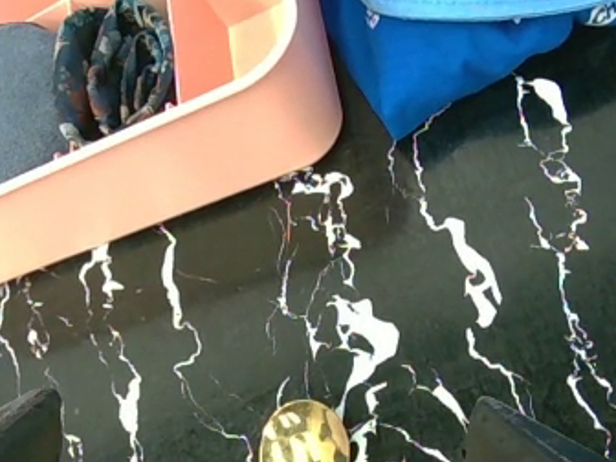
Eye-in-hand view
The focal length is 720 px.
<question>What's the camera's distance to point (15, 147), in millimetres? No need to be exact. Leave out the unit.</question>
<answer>341</answer>
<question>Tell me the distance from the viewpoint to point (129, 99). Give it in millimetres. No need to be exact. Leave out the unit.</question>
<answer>351</answer>
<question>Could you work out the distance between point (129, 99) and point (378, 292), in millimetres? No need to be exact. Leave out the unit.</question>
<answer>151</answer>
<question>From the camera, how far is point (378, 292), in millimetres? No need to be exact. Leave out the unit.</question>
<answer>320</answer>
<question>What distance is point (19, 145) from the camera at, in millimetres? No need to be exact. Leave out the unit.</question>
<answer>340</answer>
